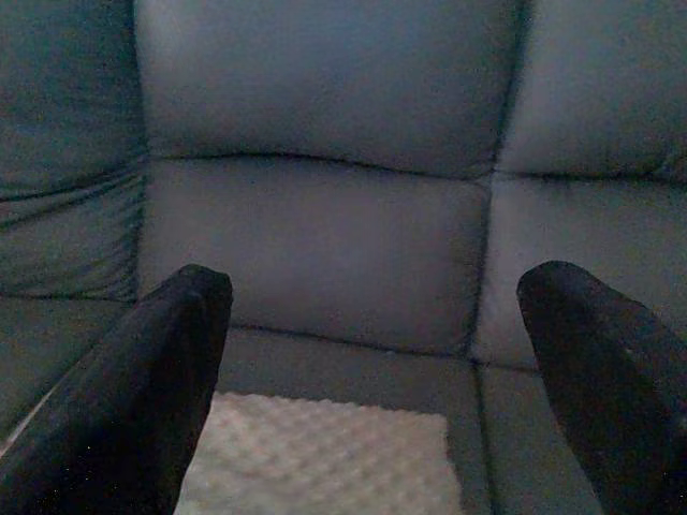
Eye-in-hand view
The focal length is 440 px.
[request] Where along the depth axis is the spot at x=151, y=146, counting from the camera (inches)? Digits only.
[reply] 23.7
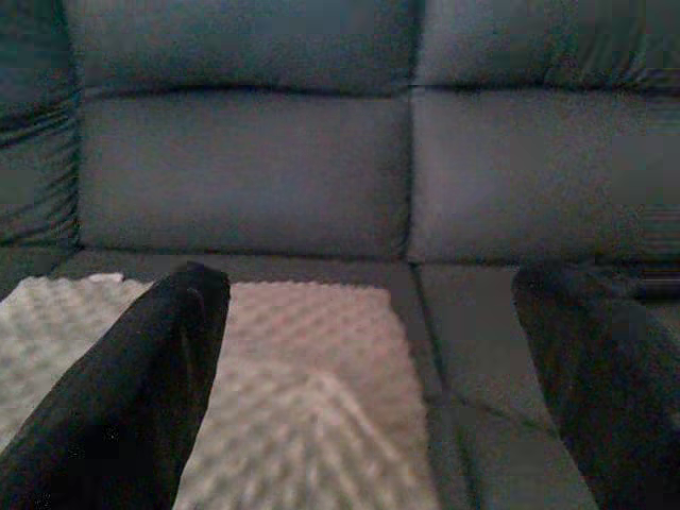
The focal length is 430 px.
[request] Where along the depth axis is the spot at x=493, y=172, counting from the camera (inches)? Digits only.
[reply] 22.7
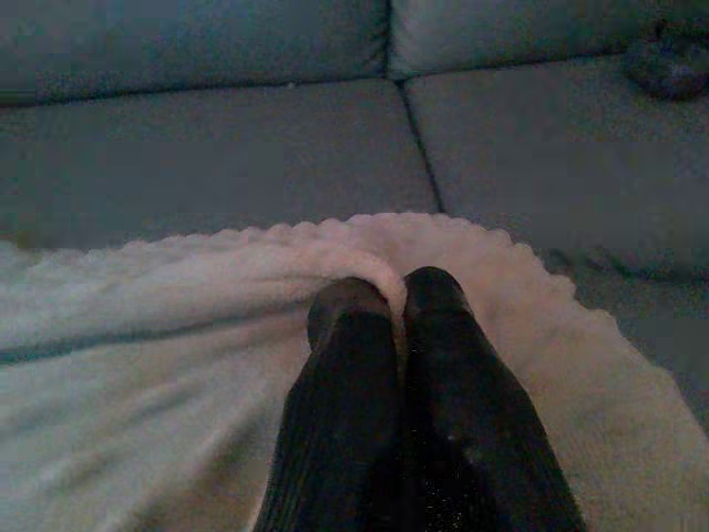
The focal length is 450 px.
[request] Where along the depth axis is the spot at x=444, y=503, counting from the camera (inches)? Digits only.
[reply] 2.3
